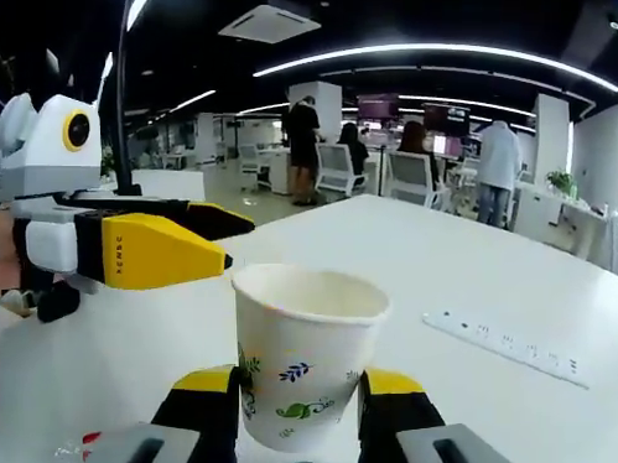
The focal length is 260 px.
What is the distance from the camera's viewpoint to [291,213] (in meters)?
3.273

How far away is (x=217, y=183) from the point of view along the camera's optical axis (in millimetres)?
4736

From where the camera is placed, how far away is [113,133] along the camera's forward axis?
0.416 metres

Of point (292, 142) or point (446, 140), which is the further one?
point (292, 142)

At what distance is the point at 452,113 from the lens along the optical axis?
8.406 ft

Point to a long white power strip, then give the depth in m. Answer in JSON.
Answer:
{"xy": [507, 343], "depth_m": 0.249}

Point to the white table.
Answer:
(531,424)

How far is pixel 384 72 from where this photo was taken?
449.1 cm

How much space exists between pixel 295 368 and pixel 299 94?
5.904m

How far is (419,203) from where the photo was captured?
216.9 cm

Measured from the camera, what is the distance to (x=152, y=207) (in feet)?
0.515

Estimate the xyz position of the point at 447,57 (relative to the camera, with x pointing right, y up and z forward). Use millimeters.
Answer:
(2412, 3054, 3298)

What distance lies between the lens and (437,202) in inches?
87.81

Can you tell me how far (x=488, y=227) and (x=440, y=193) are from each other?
5.312 ft

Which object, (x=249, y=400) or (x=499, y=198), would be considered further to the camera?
(x=499, y=198)

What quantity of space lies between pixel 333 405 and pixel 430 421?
1.63 inches

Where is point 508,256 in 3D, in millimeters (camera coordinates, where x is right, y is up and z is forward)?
(487, -49, 499)

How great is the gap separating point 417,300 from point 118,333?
1.417 ft

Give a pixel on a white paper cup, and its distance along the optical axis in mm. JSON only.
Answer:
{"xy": [309, 355], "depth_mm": 79}

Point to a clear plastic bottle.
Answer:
[73, 454]
